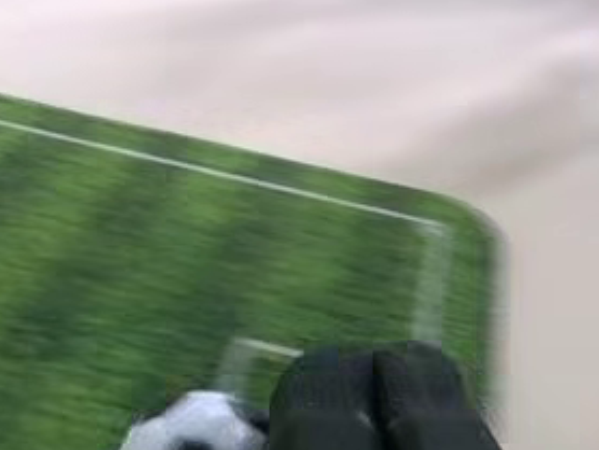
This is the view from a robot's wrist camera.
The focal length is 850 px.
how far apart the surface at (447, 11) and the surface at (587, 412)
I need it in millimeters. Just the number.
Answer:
185
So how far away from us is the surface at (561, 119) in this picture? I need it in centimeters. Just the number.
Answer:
24.1
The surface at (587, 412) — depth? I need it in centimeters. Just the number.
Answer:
14.4
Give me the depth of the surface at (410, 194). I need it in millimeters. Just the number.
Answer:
196
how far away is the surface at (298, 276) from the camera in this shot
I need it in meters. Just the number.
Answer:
0.165
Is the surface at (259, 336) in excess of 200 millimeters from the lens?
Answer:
no
